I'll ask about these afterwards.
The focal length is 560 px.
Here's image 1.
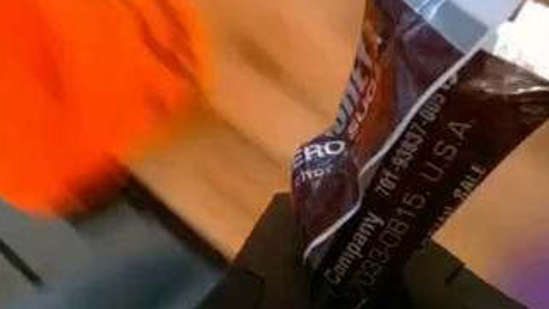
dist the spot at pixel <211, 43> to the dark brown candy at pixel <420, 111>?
32.6 centimeters
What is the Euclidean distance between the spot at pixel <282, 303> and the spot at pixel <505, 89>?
3.5 centimeters
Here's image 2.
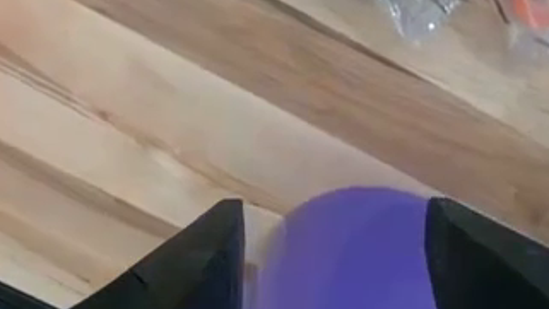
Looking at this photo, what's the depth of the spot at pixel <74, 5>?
24.6 centimeters
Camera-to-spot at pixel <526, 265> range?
7.5 centimeters
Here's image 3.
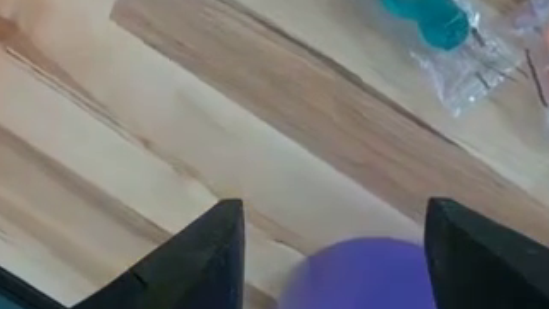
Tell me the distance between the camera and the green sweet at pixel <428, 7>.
21.5 centimeters
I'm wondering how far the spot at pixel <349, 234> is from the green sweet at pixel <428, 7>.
12.2 centimeters
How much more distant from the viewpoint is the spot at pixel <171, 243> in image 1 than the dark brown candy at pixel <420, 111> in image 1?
39.2 centimeters
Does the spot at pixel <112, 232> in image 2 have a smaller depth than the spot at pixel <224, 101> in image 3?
nope
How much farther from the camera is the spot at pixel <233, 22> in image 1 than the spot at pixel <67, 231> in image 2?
5.0 centimeters
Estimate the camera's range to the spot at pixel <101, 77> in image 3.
27.2 centimeters
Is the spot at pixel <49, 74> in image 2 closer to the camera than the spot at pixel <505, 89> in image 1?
nope
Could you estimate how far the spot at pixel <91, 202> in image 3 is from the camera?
30.9 centimeters
